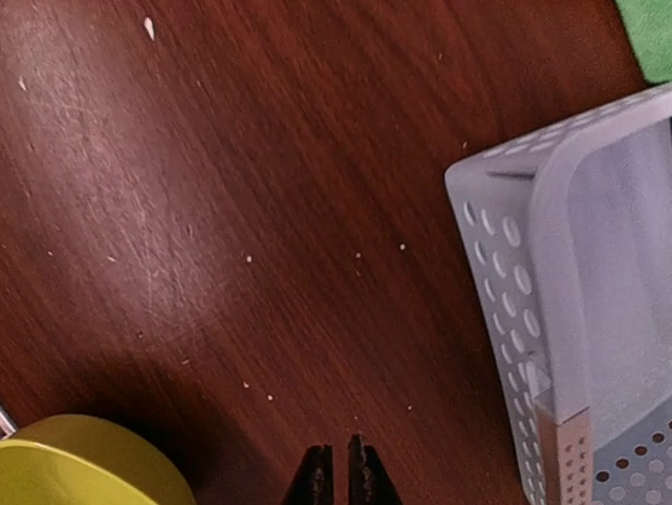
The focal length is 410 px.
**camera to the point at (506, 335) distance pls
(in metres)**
0.144 metres

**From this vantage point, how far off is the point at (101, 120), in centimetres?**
13.8 centimetres

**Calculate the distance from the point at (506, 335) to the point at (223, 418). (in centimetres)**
12.5 centimetres

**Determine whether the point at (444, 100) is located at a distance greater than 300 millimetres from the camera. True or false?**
false

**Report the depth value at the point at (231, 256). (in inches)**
6.1 inches

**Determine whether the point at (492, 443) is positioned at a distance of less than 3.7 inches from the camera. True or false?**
false

